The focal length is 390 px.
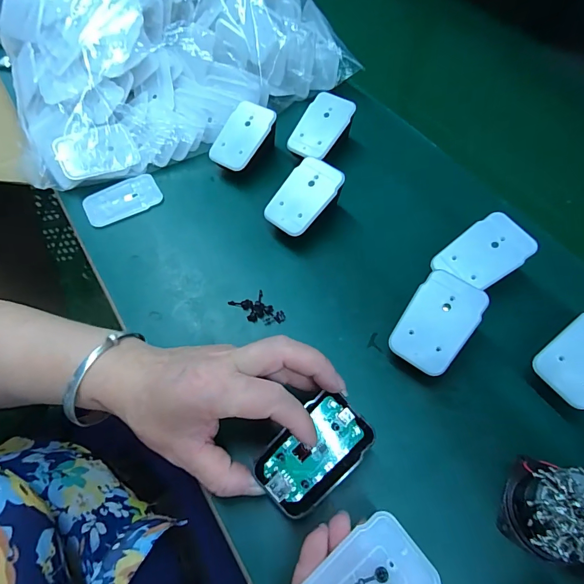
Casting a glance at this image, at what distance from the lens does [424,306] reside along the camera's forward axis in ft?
0.905

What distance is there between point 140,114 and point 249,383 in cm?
30.9

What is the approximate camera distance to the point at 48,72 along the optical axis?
0.377m

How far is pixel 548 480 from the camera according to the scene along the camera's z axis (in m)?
0.218

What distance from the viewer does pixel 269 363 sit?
0.222 metres

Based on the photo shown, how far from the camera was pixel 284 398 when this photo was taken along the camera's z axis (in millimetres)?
211

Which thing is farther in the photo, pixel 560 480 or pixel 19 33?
pixel 19 33

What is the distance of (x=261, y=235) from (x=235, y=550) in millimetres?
242

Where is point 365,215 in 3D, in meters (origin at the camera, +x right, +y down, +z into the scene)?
(0.070, -0.073, 0.368)

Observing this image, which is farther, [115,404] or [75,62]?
[75,62]

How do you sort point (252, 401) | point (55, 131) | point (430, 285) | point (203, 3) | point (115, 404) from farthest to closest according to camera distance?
point (203, 3) > point (55, 131) > point (430, 285) > point (115, 404) > point (252, 401)

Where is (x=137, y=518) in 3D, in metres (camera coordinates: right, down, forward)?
(-0.108, 0.158, 0.270)

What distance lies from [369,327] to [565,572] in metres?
0.186

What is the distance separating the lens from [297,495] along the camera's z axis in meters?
0.227

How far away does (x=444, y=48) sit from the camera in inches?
29.71

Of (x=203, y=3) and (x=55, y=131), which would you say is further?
(x=203, y=3)

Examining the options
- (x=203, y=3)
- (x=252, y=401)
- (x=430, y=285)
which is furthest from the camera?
(x=203, y=3)

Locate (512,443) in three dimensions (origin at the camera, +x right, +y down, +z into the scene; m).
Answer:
(0.148, 0.102, 0.259)

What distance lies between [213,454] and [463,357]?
192 millimetres

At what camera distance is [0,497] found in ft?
0.662

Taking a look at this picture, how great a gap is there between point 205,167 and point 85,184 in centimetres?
11.7

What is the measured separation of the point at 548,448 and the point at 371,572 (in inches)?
5.74

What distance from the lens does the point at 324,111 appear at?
1.242 ft
